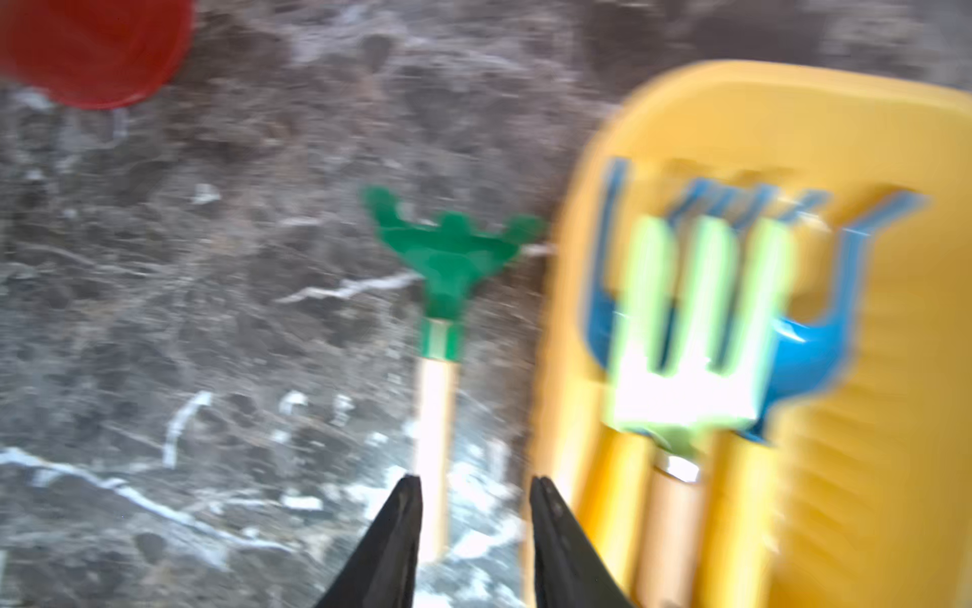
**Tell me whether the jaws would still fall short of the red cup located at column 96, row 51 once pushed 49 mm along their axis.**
yes

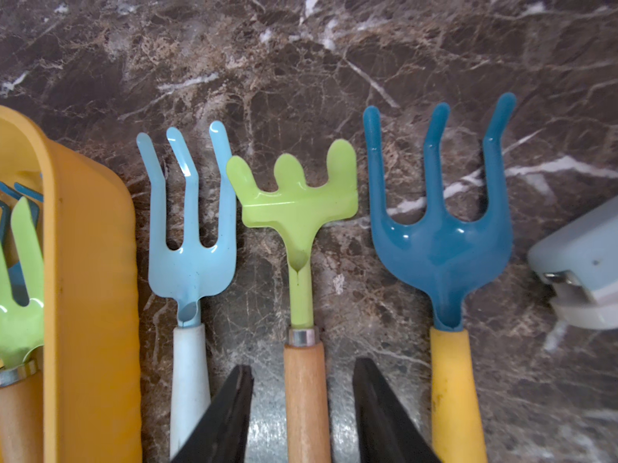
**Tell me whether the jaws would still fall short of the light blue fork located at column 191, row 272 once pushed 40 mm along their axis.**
yes

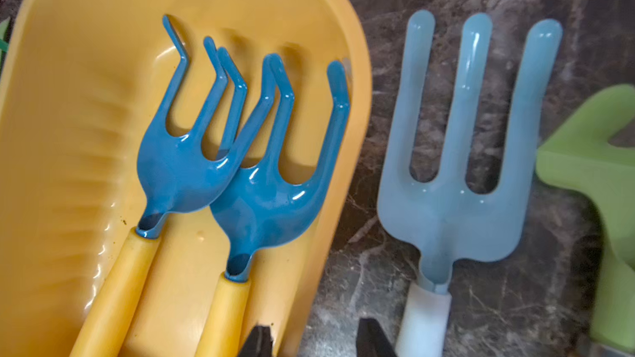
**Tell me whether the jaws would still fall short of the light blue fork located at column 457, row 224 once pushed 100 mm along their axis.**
no

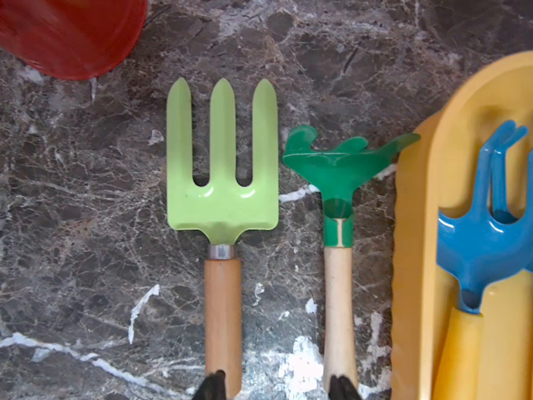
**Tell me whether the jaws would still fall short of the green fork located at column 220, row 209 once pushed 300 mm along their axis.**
no

